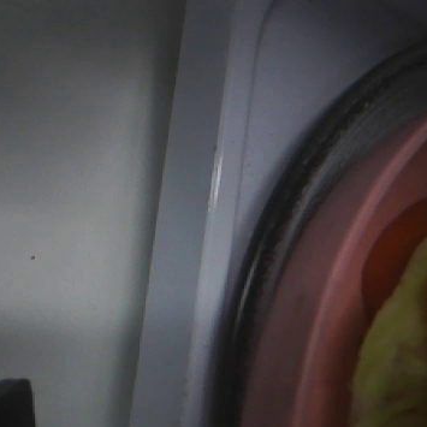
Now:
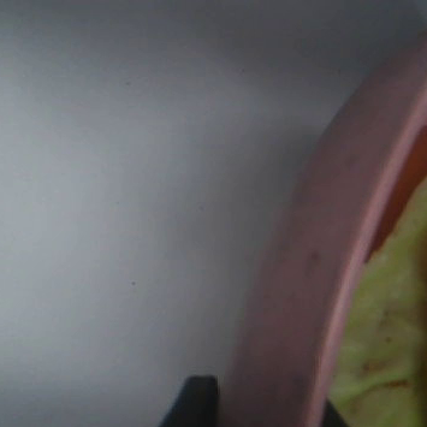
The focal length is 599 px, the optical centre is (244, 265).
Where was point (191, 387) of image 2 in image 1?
on the gripper
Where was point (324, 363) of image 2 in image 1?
moved
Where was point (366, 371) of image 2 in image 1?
moved
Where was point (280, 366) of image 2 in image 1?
moved
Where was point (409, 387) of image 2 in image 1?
moved
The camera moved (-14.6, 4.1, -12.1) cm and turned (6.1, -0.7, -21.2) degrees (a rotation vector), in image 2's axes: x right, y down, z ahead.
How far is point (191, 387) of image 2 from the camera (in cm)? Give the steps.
Same point in image 1: it moves with the camera, so can't triangulate
Depth ~ 10.9 cm
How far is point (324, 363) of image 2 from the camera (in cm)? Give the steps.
Same point in image 1: it moved, so can't triangulate
Depth ~ 7.9 cm
